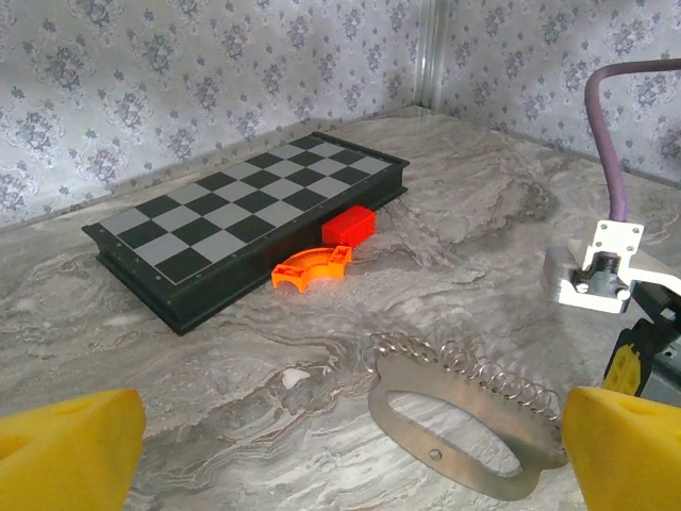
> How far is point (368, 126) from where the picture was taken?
Maybe 78.6 cm.
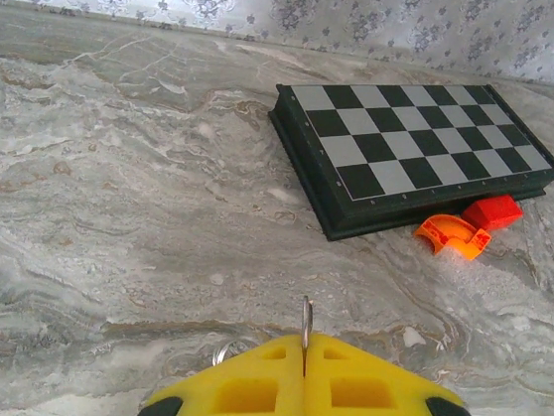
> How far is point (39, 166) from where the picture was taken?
Maybe 34.2 cm.
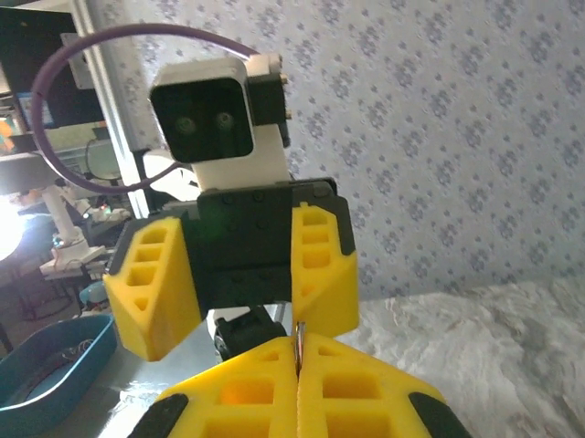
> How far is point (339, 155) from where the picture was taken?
Maybe 69.9 cm.
